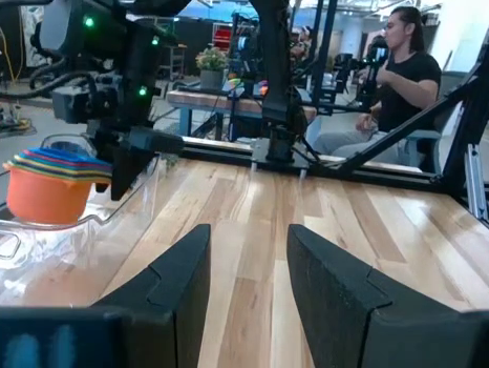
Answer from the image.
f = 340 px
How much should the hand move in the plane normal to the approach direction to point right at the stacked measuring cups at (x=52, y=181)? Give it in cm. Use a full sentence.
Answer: Aligning the claw with the stacked measuring cups at (x=52, y=181) in the gripper frame takes 18.2 cm to the left and 6.1 cm down.
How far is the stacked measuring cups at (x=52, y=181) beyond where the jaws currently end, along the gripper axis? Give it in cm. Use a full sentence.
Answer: Only counting the approach direction, the stacked measuring cups at (x=52, y=181) is forward of the fingertip plane by 22.3 cm.
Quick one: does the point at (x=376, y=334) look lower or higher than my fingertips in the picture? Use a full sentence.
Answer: The point at (x=376, y=334) is lower in the picture.
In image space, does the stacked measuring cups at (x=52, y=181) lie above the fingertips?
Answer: Yes.
